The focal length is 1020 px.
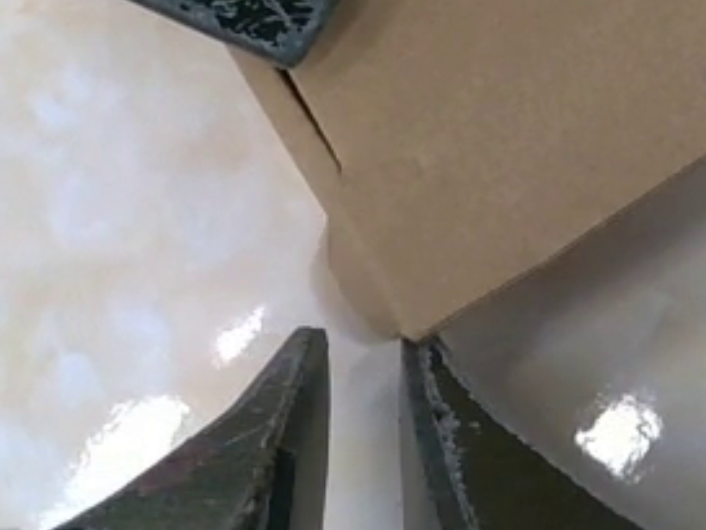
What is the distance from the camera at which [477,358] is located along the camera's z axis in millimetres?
158

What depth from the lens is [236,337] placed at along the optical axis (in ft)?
0.57

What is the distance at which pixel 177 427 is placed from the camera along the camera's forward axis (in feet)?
0.57

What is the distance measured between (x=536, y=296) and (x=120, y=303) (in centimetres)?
7.5

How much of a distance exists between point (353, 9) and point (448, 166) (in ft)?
0.10

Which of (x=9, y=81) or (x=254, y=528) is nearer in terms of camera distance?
(x=254, y=528)

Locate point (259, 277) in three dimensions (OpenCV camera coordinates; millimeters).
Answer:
(-16, 2, 175)

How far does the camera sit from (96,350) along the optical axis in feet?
0.60

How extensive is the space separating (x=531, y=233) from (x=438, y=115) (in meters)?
0.02

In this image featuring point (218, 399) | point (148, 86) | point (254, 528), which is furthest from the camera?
point (148, 86)

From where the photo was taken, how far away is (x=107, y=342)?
18.2 centimetres

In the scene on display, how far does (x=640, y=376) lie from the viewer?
0.15 m

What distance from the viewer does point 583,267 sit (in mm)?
155

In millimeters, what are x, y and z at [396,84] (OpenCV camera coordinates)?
(6, -26, 144)

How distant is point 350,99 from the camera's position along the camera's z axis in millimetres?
146

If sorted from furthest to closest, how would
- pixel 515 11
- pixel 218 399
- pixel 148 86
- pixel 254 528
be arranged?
pixel 148 86 → pixel 218 399 → pixel 515 11 → pixel 254 528

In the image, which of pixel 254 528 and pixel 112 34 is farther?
pixel 112 34

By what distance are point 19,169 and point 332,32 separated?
8.1cm

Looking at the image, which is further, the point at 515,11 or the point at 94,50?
the point at 94,50

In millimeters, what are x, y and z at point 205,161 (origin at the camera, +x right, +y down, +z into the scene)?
(-27, -19, 184)

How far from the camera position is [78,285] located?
187 mm

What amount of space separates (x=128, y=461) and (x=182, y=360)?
0.063 ft

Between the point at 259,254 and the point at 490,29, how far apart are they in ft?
0.19
